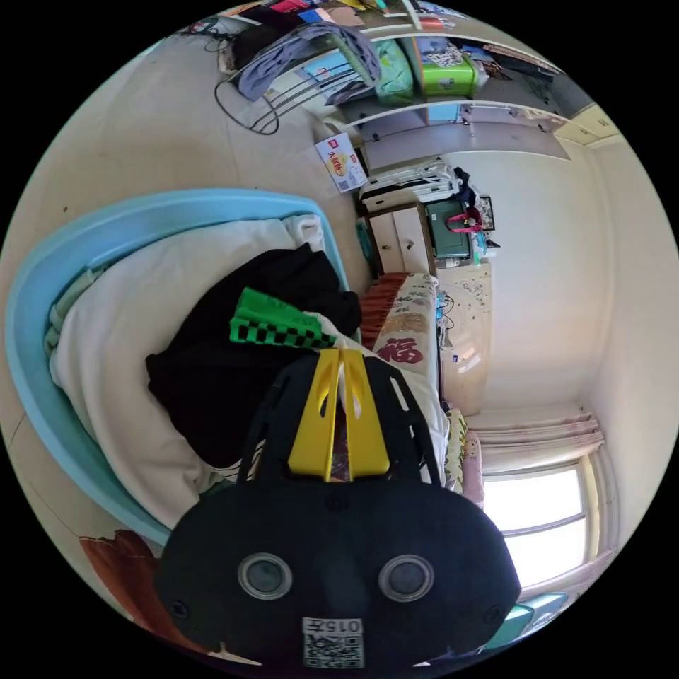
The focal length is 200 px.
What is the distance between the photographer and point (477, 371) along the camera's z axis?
2.31 meters

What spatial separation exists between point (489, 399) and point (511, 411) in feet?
1.53

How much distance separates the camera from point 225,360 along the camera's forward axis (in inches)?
7.69

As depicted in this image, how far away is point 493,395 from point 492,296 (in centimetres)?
150.2

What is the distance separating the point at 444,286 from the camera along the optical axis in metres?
1.90

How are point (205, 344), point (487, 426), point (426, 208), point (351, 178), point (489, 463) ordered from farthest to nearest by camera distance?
point (487, 426) → point (489, 463) → point (426, 208) → point (351, 178) → point (205, 344)

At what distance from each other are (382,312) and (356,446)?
0.89 m

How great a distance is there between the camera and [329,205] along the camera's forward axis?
44.89 inches

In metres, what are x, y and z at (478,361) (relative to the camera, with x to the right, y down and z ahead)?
(1.776, 0.185, 2.238)

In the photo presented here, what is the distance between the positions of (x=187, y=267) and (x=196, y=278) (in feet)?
0.08

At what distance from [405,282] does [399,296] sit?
328 mm

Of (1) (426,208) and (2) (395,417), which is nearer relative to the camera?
(2) (395,417)

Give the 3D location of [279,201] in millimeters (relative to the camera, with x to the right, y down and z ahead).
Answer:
(-125, -288, 320)

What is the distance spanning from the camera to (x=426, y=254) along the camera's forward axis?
1.37 m

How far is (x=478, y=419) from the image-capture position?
2.46 m

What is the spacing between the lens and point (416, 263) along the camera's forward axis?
1.43 meters

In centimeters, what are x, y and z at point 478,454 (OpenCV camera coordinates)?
(148.5, 117.4, 167.7)

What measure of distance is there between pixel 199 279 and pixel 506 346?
9.495 feet

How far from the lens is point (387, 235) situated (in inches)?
55.99

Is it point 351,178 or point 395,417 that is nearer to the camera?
point 395,417

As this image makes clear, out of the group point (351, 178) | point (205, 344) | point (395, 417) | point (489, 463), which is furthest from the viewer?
point (489, 463)

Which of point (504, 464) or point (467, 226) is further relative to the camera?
point (504, 464)

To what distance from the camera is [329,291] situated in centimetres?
40.1
